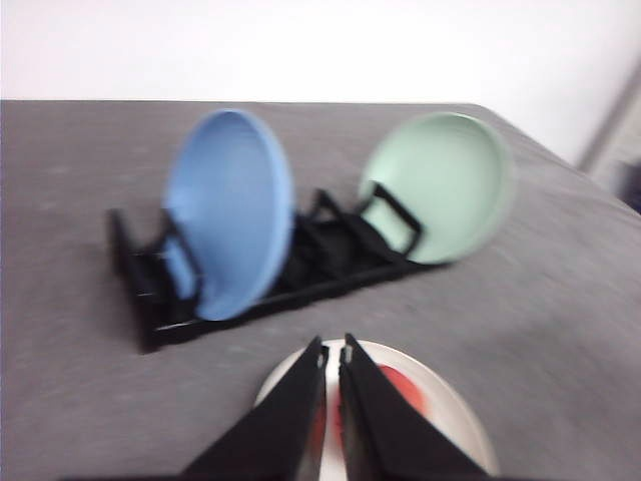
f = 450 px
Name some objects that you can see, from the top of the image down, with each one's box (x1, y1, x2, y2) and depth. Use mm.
1. blue plate: [164, 110, 293, 321]; 464 mm
2. green plate: [360, 112, 513, 264]; 602 mm
3. black dish rack: [107, 183, 448, 352]; 568 mm
4. white plate: [255, 339, 499, 481]; 427 mm

